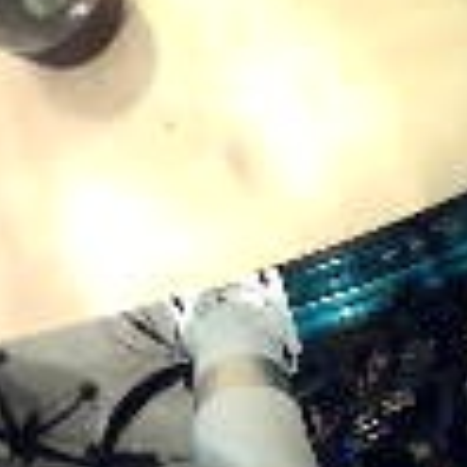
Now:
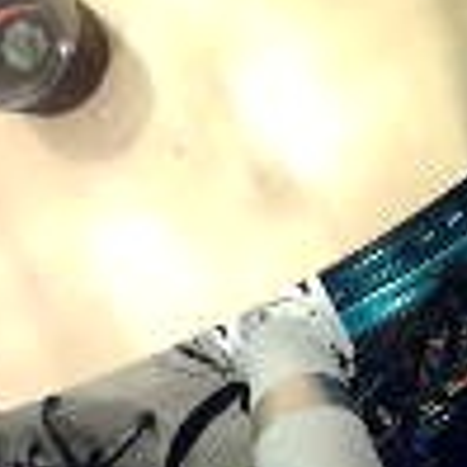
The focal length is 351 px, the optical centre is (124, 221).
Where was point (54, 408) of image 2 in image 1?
[0, 364]
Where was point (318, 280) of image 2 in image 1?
[277, 273]
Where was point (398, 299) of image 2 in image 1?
[349, 308]
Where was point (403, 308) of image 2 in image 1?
[352, 318]
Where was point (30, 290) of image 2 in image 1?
[2, 235]
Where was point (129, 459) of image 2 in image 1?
[66, 428]
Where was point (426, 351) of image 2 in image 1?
[368, 366]
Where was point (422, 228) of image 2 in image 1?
[384, 245]
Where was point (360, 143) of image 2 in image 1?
[341, 152]
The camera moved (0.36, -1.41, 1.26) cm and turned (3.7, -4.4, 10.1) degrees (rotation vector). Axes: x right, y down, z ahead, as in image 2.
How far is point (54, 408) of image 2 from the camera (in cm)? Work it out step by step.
In image 1: (0, 364)
Lens distortion: too large to triangulate
Depth by eye ≈ 137.1 cm
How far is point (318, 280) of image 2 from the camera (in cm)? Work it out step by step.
In image 1: (277, 273)
Lens distortion: too large to triangulate
Depth by eye ≈ 36.7 cm
